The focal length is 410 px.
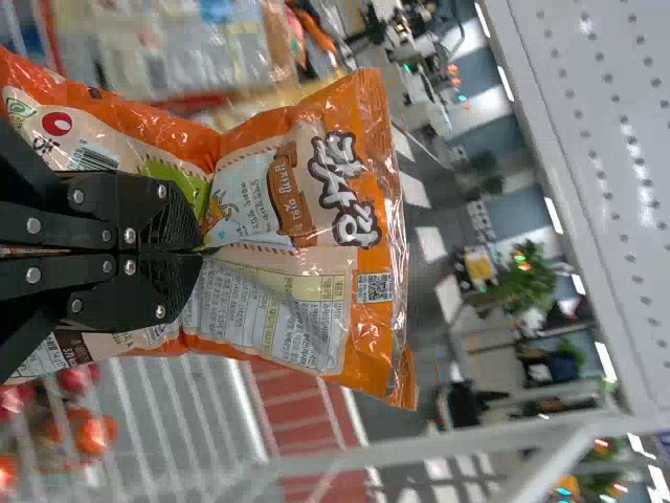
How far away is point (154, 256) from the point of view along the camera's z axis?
138mm

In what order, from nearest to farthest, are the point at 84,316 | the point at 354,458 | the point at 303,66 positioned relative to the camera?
the point at 84,316 < the point at 354,458 < the point at 303,66

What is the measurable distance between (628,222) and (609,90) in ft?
0.311

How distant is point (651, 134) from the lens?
0.932ft

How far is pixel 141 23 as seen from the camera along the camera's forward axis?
0.349 m

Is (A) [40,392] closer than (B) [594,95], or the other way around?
(B) [594,95]

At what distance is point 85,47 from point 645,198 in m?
0.453

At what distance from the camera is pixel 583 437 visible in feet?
0.977

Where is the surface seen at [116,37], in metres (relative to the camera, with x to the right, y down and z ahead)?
(-0.188, -0.180, 0.345)

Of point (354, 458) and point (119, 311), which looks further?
point (354, 458)

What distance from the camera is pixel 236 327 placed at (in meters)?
0.166

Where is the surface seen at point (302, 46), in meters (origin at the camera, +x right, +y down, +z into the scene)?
(-0.131, -0.705, 1.427)

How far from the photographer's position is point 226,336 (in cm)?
17.0

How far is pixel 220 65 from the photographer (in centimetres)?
36.5

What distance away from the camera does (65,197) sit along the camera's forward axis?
0.346 ft

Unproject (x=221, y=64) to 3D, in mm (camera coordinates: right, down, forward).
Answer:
(-105, -165, 365)

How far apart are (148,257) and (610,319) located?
12.17 inches

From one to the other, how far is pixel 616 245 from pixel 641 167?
2.25 inches

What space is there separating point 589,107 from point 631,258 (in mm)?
113

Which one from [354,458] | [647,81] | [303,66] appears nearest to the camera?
[647,81]

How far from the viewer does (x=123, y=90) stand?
0.349 m

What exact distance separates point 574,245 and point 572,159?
2.48 inches
